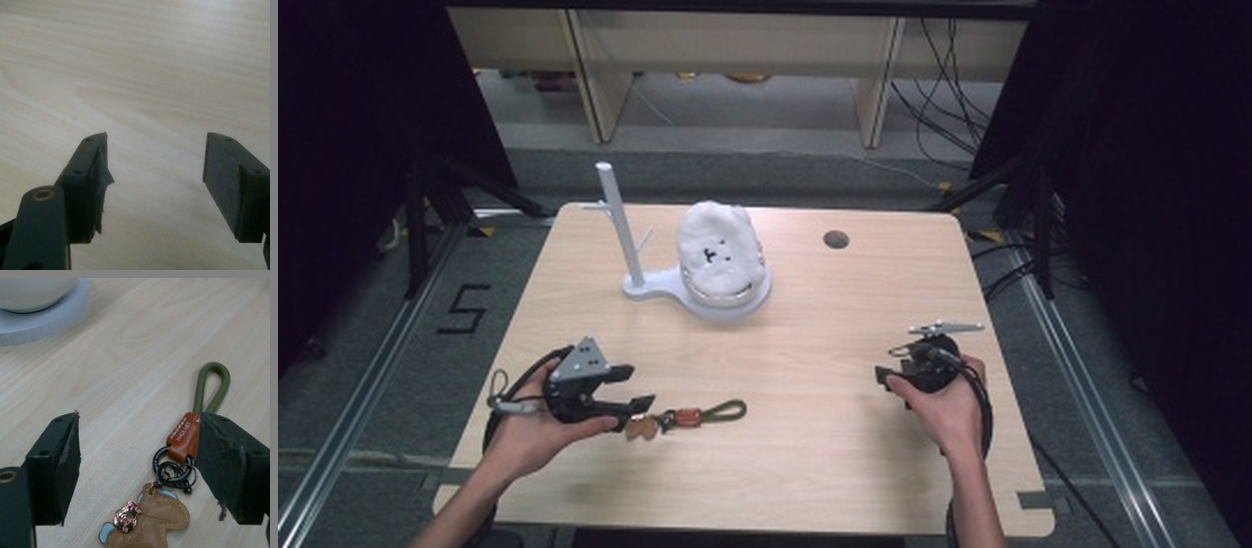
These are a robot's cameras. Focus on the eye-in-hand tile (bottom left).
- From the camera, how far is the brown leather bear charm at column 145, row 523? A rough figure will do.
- 6 inches
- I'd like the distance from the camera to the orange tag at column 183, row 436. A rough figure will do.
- 7 inches
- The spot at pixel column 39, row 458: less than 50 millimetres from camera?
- Nope
